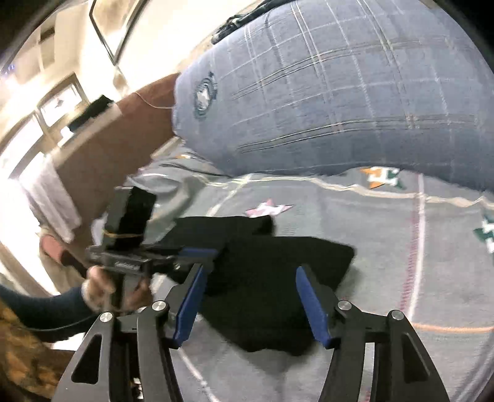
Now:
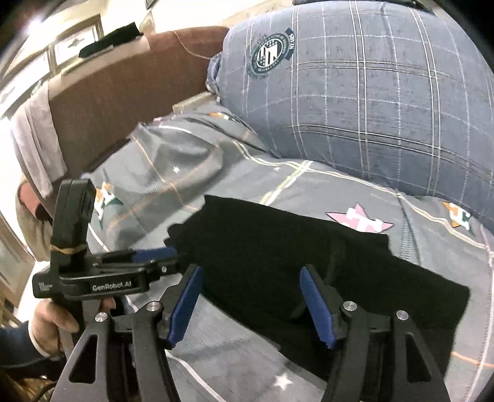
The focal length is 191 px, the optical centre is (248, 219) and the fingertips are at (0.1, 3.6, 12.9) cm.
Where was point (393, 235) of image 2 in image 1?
[288, 214]
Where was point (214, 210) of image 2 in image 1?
[181, 228]
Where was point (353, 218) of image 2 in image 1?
[261, 210]
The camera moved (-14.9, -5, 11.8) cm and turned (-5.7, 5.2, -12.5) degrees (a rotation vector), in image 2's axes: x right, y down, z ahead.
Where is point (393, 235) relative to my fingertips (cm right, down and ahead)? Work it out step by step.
In image 1: (288, 214)
Lens distortion: too large to triangulate
Depth ≈ 20.2 cm
Right of the camera ≈ 19.7 cm
Down from the camera ≈ 2.2 cm
From the fingertips = (right, down, depth) - fingertips = (19.7, 2.2, 20.2) - (0.1, 3.6, 12.9) = (19.6, -1.4, 7.3) cm
Between the fingers? no
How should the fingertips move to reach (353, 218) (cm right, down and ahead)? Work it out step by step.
In image 1: (261, 210)
Lens distortion: too large to triangulate
Depth ≈ 24.4 cm
Right of the camera ≈ 15.0 cm
Down from the camera ≈ -0.1 cm
From the fingertips = (right, down, depth) - fingertips = (15.0, -0.1, 24.4) - (0.1, 3.6, 12.9) = (14.9, -3.7, 11.5) cm
Between the fingers? no
